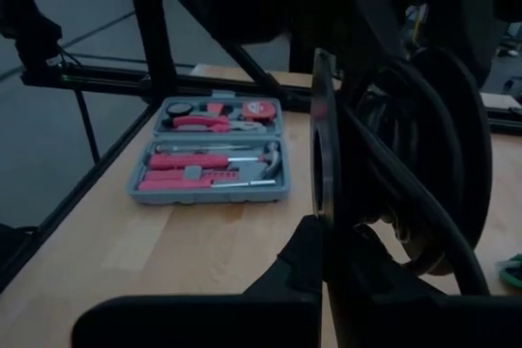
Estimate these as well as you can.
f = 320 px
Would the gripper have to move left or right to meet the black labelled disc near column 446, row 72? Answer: right
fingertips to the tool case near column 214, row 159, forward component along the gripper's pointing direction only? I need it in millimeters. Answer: 328
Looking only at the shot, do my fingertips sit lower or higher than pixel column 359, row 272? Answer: higher
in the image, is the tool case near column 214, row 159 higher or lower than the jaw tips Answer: higher
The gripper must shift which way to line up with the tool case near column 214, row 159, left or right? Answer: left
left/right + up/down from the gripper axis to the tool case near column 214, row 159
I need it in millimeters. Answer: 123 to the left, 78 down
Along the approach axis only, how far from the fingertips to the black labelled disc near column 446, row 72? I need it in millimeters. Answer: 13
